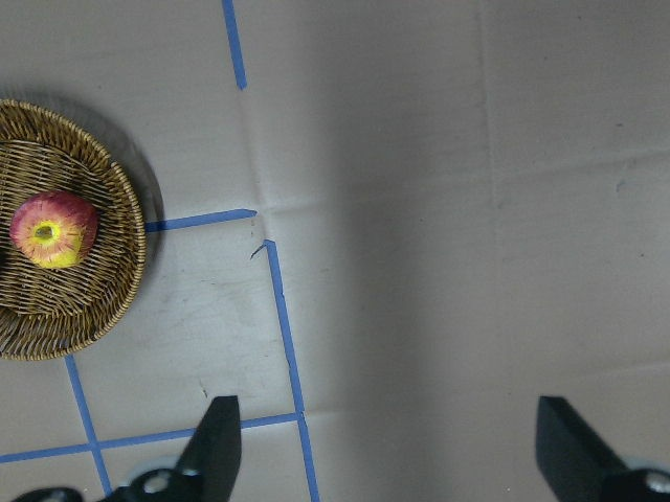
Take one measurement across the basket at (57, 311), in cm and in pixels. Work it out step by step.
Actual span ≈ 21.9 cm
Opposite edges: (73, 122), (73, 351)
Apparent span = 351 - 122 = 229 px
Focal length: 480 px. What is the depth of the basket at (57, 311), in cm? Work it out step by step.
Distance = focal length * actual span / apparent span = 480 * 21.9 / 229 = 45.9 cm
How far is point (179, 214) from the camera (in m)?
0.490
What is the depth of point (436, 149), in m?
0.495
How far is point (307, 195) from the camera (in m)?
0.494
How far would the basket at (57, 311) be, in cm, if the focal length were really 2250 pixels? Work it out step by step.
Distance = focal length * actual span / apparent span = 2250 * 21.9 / 229 = 215.2 cm
